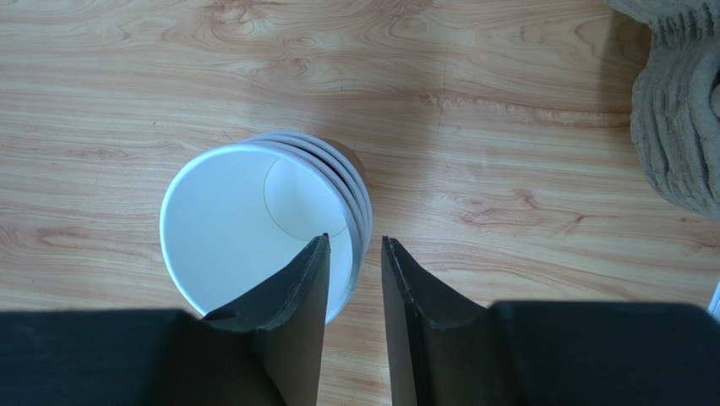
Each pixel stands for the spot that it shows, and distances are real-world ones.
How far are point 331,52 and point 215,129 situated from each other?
0.106 metres

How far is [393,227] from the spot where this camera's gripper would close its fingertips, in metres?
0.135

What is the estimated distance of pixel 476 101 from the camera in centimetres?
24.8

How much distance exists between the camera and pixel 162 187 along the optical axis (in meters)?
0.298

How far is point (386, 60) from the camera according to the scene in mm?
249

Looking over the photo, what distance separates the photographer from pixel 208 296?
169mm

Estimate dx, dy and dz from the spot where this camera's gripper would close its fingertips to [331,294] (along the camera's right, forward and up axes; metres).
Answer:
(-0.010, 0.014, -0.025)

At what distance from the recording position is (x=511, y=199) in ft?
0.863

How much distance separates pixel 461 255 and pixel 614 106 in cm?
14.3

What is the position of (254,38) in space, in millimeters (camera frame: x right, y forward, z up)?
(-72, 257, 115)

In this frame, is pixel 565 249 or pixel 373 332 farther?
pixel 373 332

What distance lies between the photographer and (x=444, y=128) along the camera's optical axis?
0.256m

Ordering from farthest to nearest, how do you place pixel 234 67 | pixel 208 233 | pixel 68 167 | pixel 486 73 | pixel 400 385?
pixel 68 167
pixel 234 67
pixel 486 73
pixel 208 233
pixel 400 385

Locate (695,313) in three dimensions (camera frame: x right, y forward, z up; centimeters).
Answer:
(3.2, 3.4, -1.1)

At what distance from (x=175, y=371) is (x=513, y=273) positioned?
0.284m

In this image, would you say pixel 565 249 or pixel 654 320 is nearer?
pixel 654 320

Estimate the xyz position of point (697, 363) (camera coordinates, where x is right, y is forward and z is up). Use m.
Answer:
(0.029, 0.031, -0.014)

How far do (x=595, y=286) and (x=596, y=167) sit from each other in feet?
0.301

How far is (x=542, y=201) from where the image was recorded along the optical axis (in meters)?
0.260

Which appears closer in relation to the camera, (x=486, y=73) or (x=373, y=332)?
(x=486, y=73)

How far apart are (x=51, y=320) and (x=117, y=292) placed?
0.365 m

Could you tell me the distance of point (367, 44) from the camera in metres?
0.248

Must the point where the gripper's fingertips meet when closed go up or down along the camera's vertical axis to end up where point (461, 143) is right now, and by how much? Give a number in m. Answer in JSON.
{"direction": "up", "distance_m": 0.058}

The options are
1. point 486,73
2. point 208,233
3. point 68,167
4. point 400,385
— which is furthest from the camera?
point 68,167

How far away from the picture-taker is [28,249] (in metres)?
0.335

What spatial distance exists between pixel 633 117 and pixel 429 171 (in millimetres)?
122

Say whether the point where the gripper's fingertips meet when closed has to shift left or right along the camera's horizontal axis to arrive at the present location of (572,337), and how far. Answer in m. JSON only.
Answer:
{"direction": "right", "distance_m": 0.020}
